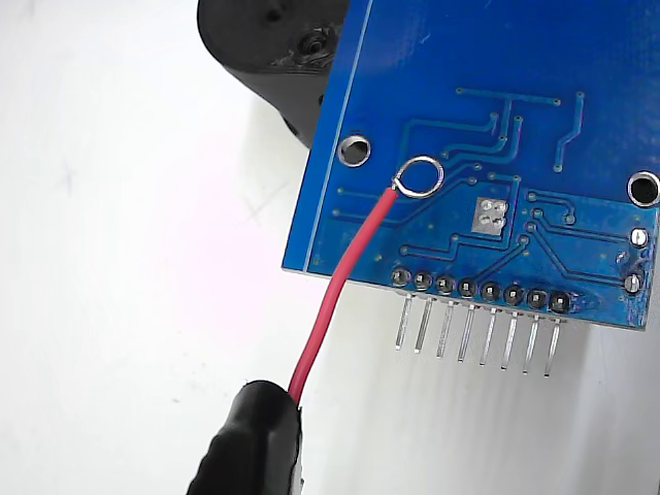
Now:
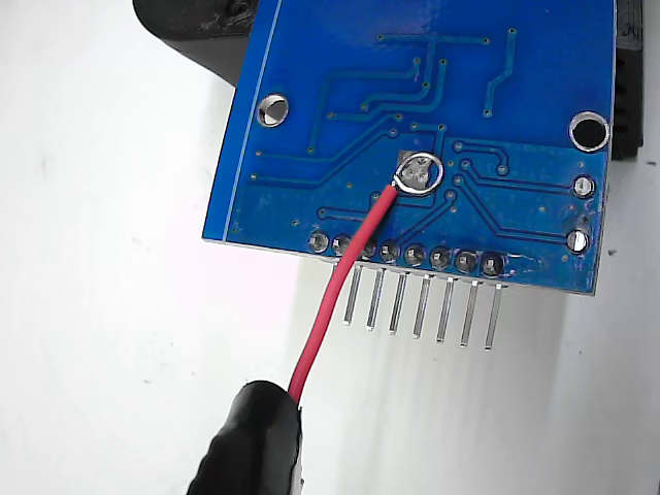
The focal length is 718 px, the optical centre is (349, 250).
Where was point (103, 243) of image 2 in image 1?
[133, 264]
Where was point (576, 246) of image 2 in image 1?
[632, 288]
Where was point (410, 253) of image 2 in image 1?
[489, 290]
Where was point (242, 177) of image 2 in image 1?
[324, 212]
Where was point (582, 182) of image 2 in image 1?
[638, 233]
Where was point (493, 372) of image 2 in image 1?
[521, 401]
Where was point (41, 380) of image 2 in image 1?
[60, 395]
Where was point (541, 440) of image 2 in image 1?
[564, 464]
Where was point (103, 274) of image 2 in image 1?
[132, 294]
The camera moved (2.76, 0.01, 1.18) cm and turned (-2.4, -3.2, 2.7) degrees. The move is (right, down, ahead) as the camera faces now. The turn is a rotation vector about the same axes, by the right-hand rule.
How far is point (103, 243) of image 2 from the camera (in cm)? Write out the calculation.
Same point in image 1: (133, 264)
Lens distortion: too large to triangulate
Depth by eye ≈ 27.9 cm
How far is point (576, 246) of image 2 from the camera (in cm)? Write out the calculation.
Same point in image 1: (632, 288)
Lens distortion: too large to triangulate
Depth by eye ≈ 13.2 cm
